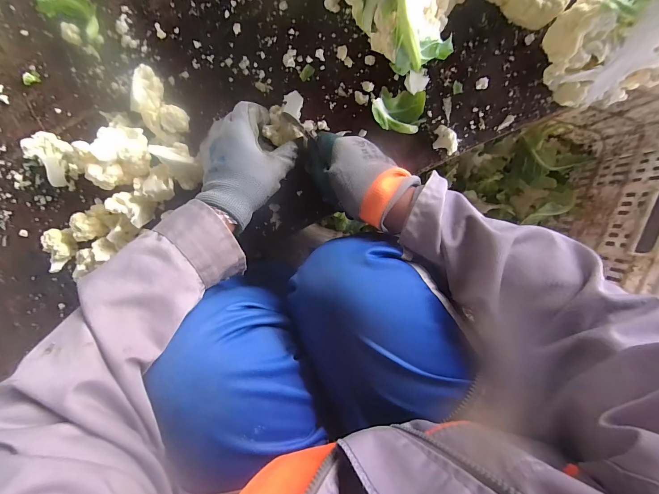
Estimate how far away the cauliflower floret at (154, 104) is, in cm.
37.4
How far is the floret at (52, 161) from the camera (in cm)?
39.1
